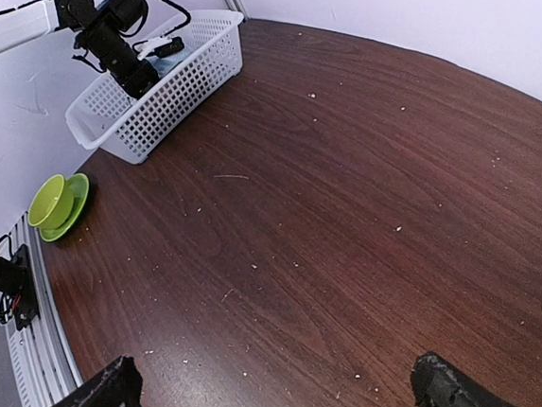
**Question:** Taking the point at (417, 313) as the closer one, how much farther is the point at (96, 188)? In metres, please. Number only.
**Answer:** 0.283

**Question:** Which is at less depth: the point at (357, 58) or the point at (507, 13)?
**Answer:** point at (507, 13)

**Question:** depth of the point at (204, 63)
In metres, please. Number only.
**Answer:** 0.492

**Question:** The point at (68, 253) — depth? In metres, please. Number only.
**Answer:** 0.483

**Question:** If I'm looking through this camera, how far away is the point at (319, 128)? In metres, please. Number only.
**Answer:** 0.424

